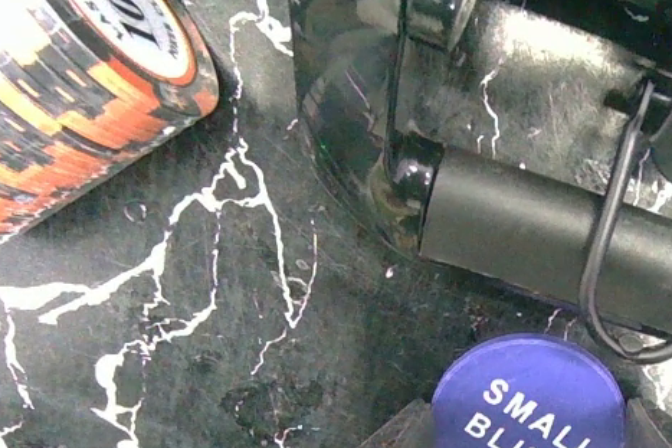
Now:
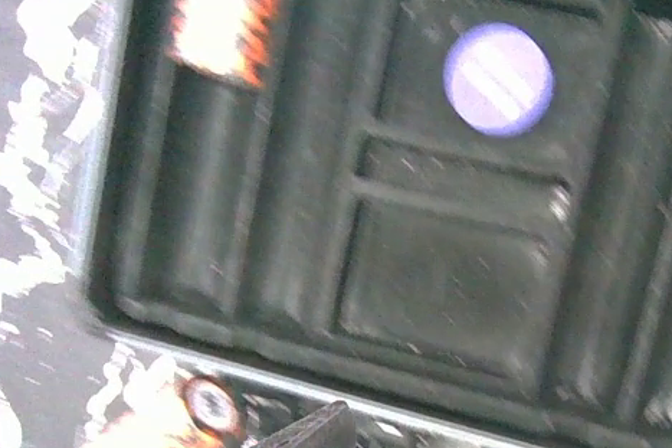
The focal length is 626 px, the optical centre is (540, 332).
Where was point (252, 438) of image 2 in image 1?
[239, 132]
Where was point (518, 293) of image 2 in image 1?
out of view
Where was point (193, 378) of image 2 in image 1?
out of view
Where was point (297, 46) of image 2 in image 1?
out of view
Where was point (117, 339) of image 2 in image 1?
out of view
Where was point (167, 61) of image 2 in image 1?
out of view
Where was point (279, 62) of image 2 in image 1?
out of view
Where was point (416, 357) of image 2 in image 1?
out of view
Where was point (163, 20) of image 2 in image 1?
out of view
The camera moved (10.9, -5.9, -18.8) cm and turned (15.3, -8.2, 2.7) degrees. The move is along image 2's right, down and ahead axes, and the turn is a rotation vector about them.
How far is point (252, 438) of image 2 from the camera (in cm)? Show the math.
In image 1: (239, 132)
Lens distortion: small
With the camera's turn undone = (239, 132) rotated by (-15.3, 8.2, -2.7) degrees = (349, 322)
Parallax in y = 322 - 438 = -116 px
Pixels from centre = 322 - 332 = -10 px
Depth = (focal length * move down - pixels from centre * move ahead) / parallax = (626 * (-5.9) - (-10) * (-18.8)) / (-116) = (-3693.4 - 188) / (-116) = -3881.4 / (-116) = 33.5 cm
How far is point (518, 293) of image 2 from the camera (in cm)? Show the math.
In image 1: out of view, so can't triangulate
Depth ≈ 29.8 cm
